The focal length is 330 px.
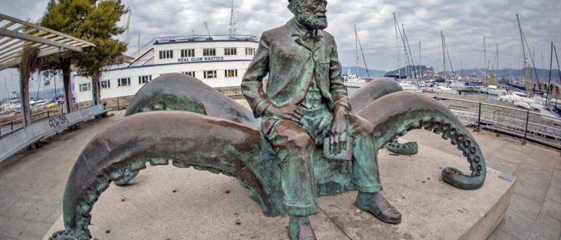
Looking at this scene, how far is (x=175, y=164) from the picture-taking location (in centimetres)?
282

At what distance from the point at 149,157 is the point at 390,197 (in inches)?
105

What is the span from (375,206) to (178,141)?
77.8 inches

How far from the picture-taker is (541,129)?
29.2 feet

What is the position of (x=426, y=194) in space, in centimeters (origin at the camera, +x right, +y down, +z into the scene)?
(172, 88, 388)

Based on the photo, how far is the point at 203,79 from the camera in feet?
95.9

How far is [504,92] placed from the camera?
35.8 m

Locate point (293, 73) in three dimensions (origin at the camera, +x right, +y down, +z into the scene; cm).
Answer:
(12, -43, 307)

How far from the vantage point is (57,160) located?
855 centimetres

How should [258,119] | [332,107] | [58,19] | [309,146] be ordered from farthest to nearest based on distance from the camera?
[58,19], [258,119], [332,107], [309,146]

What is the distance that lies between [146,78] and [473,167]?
27994 mm

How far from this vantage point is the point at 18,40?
9016mm

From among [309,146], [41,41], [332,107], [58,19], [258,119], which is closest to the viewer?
[309,146]

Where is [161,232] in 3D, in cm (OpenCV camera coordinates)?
(-114, 108, 319)

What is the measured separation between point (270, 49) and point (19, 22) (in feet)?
23.9

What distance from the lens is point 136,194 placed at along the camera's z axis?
4.16 metres

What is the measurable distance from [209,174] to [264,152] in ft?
6.43

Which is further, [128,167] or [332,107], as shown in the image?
[332,107]

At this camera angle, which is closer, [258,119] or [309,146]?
[309,146]

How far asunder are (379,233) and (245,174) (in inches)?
52.7

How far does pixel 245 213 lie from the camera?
3480 mm

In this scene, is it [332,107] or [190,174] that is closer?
[332,107]

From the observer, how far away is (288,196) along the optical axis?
105 inches
